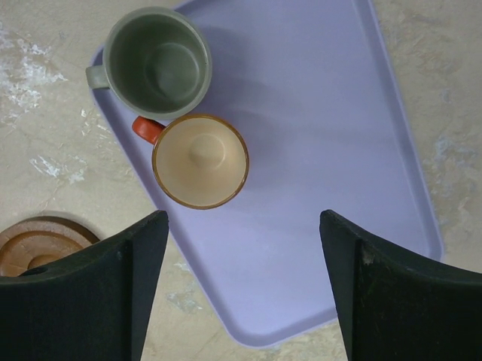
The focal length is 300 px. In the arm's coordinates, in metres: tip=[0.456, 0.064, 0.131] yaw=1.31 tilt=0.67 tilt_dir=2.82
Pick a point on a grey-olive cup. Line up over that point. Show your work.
Grey-olive cup: pixel (157, 64)
Where the gripper would land: (240, 189)
Offset right in the image ≈ -0.062 m
Offset up in the image ≈ 0.088 m
Image right, in the arm's axes = (cos(yaw), sin(yaw)) = (cos(1.31), sin(1.31)) = (0.258, 0.966)
Image up, in the arm's axes = (-sin(yaw), cos(yaw)) = (-0.966, 0.258)
Move = offset right × image right + offset up × image up = -0.062 × (0.258, 0.966) + 0.088 × (-0.966, 0.258) = (-0.101, -0.037) m
Goal = tip + move = (0.456, 0.064) + (-0.101, -0.037) = (0.355, 0.027) m
Length of the move = √((-0.101)² + (-0.037)²) = 0.108 m
Already lined up (within 0.02 m)? 0.108 ≥ 0.02, so no
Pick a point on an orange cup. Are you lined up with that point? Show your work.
Orange cup: pixel (200, 160)
Where the gripper would land: (240, 189)
Offset right in the image ≈ -0.032 m
Offset up in the image ≈ 0.013 m
Image right, in the arm's axes = (cos(yaw), sin(yaw)) = (cos(1.31), sin(1.31)) = (0.258, 0.966)
Image up, in the arm's axes = (-sin(yaw), cos(yaw)) = (-0.966, 0.258)
Move = offset right × image right + offset up × image up = -0.032 × (0.258, 0.966) + 0.013 × (-0.966, 0.258) = (-0.021, -0.028) m
Goal = tip + move = (0.456, 0.064) + (-0.021, -0.028) = (0.435, 0.036) m
Length of the move = √((-0.021)² + (-0.028)²) = 0.035 m
Lined up (within 0.02 m)? 0.035 ≥ 0.02, so no
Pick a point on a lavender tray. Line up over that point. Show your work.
Lavender tray: pixel (324, 113)
Where the gripper would land: (240, 189)
Offset right in the image ≈ 0.071 m
Offset up in the image ≈ 0.051 m
Image right, in the arm's axes = (cos(yaw), sin(yaw)) = (cos(1.31), sin(1.31)) = (0.258, 0.966)
Image up, in the arm's axes = (-sin(yaw), cos(yaw)) = (-0.966, 0.258)
Move = offset right × image right + offset up × image up = 0.071 × (0.258, 0.966) + 0.051 × (-0.966, 0.258) = (-0.031, 0.082) m
Goal = tip + move = (0.456, 0.064) + (-0.031, 0.082) = (0.425, 0.146) m
Length of the move = √((-0.031)² + 0.082²) = 0.088 m
Already lined up (within 0.02 m)? 0.088 ≥ 0.02, so no
